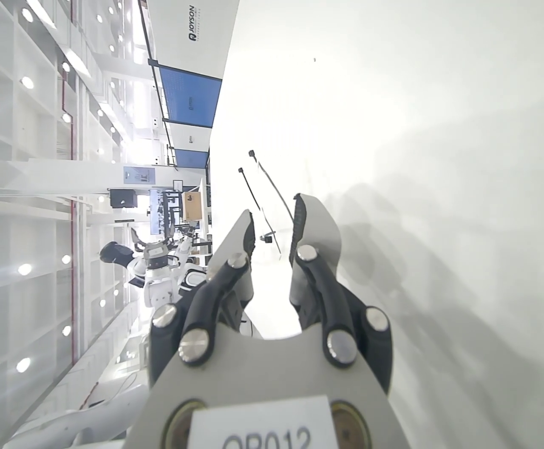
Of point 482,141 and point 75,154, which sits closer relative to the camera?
point 482,141

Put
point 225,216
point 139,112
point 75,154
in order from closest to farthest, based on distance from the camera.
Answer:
point 225,216
point 75,154
point 139,112

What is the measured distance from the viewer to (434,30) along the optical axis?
7.5 centimetres

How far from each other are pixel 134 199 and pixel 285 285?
5.971 meters

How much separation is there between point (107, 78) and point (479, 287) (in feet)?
26.534

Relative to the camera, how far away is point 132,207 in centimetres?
492.7

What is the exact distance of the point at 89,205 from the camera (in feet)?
18.717

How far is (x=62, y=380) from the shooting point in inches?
178.44

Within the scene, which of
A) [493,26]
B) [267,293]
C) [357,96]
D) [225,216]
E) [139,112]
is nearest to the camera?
[493,26]

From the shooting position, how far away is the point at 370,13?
0.100 metres

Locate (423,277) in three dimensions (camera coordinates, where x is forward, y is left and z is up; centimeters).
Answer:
(8.2, -6.3, -2.8)

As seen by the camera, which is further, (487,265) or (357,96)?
(357,96)

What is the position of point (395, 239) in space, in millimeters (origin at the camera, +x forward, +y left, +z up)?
(93, -58, -13)

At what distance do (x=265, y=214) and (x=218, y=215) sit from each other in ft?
1.468

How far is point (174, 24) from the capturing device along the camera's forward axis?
80.24 inches

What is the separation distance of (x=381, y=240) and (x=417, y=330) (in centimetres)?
4.1

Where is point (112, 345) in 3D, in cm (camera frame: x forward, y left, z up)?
(544.1, 474.0, -382.9)

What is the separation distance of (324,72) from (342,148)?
0.060 meters

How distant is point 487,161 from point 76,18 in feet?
26.050

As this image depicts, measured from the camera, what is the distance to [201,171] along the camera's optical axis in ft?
17.490

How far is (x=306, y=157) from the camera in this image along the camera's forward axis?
0.159 meters

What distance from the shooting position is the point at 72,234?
5.326 meters
